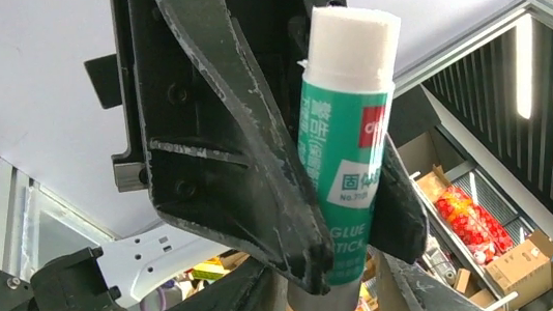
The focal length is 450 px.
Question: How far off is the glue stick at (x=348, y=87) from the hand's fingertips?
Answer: 73 mm.

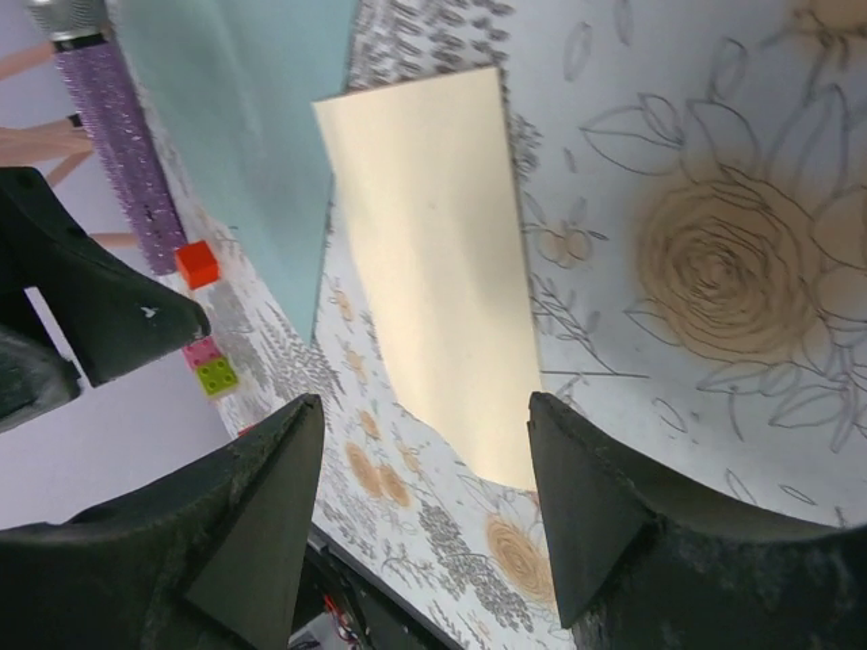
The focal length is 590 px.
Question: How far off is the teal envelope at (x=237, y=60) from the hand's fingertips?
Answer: 212 mm.

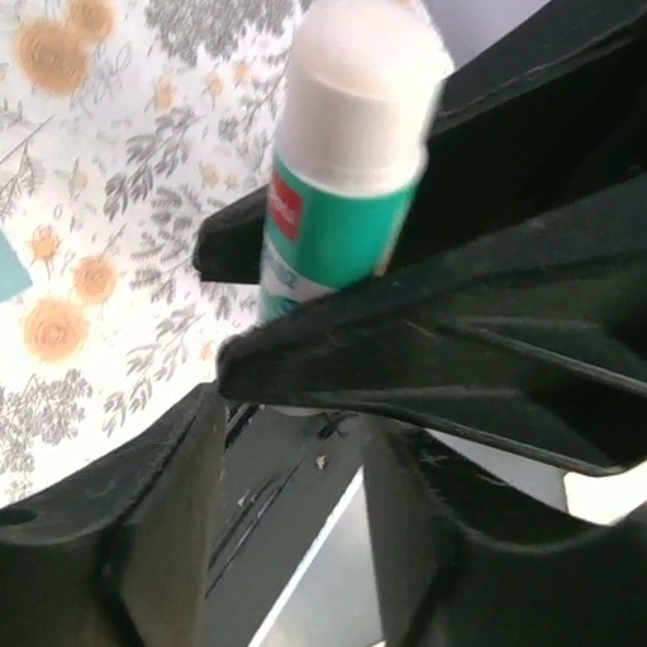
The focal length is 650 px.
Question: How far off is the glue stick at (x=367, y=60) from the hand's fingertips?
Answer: 93 mm.

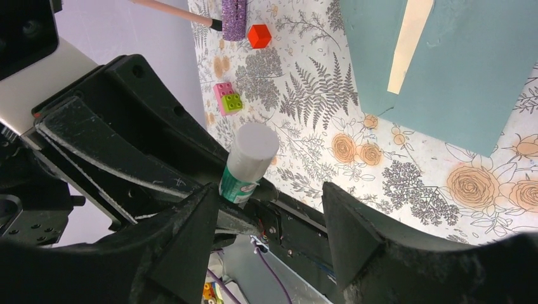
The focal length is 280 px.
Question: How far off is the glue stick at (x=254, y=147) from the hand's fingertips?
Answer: 40 mm.

